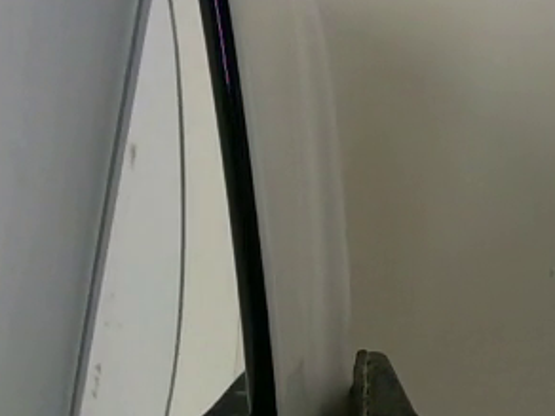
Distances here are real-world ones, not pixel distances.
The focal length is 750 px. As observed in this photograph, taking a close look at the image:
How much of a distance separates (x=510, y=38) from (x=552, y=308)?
85mm

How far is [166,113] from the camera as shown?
0.398m

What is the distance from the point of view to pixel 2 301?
0.525 metres

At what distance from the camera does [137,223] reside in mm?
427

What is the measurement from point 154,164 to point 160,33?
6.7 centimetres

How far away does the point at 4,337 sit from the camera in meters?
0.537

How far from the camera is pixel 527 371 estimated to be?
22.6cm

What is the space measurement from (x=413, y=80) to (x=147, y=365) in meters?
0.243

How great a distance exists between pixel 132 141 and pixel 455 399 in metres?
0.250

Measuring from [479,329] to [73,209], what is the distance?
0.351 metres

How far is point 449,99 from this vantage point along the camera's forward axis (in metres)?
0.250

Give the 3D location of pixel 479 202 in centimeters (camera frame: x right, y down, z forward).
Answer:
(6.6, -0.2, 24.0)

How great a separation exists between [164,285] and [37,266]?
0.161 metres

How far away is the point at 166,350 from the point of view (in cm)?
40.7

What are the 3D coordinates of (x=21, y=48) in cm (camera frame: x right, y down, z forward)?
(-15.0, -9.3, 46.5)

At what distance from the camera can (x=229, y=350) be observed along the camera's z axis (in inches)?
13.92

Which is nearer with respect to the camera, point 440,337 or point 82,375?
point 440,337

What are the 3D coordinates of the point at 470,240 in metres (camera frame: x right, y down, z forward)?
(0.064, 0.011, 0.244)

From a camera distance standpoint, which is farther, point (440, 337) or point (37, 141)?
point (37, 141)

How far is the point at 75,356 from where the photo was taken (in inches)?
20.83
